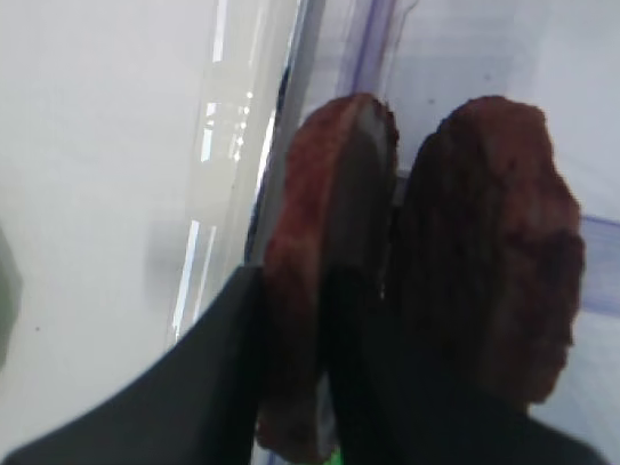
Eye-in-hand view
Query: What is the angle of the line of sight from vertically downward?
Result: 15 deg
